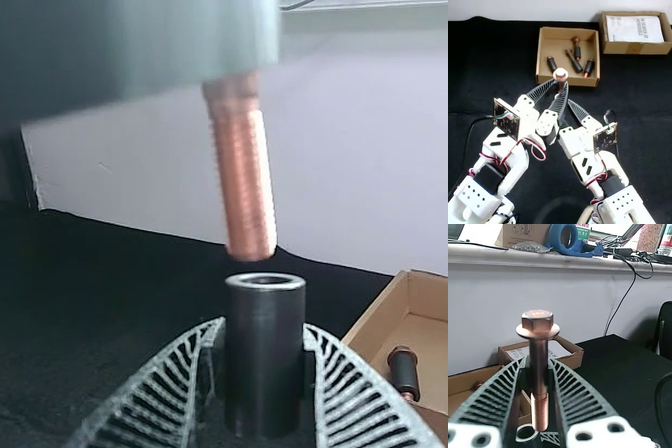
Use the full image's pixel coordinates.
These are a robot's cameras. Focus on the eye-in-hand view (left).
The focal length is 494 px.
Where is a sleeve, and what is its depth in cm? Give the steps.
Location: (265, 353)
Edges: (222, 356), (305, 356)
Apparent size = 305 - 222 = 83 px
Real size ≈ 2.1 cm
Distance = focal length · real size / apparent size = 494 · 2.1 / 83 = 12.5 cm
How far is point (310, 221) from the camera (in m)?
0.521
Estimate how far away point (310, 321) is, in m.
0.422
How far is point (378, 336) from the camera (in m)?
0.369
